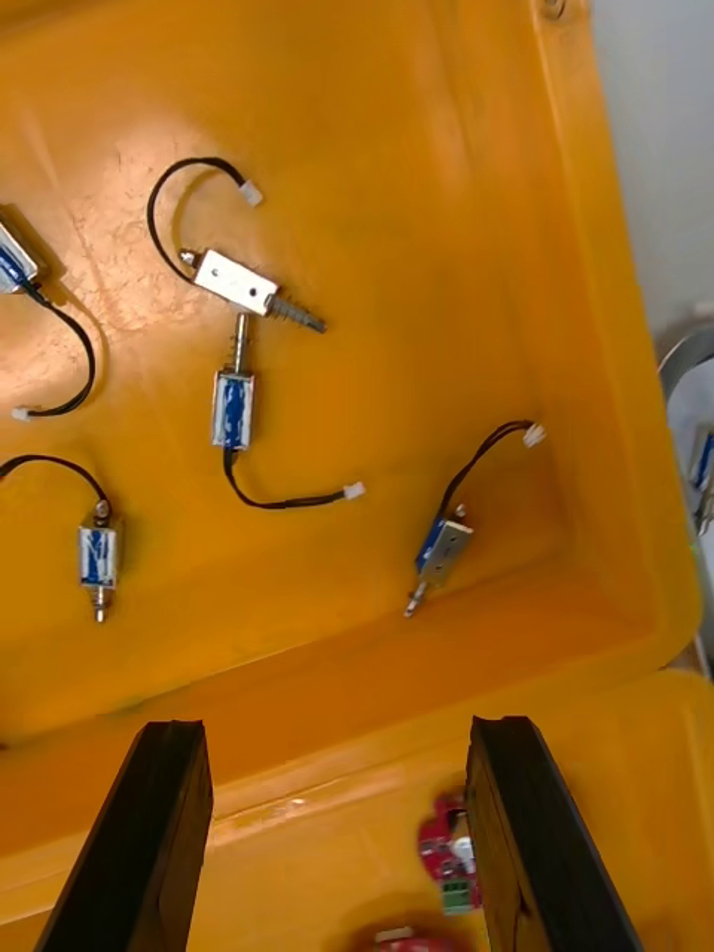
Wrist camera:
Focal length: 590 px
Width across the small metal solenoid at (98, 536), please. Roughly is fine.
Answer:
16 millimetres.
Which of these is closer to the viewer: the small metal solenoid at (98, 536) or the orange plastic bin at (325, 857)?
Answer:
The small metal solenoid.
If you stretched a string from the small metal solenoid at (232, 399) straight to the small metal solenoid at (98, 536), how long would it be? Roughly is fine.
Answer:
81 millimetres.
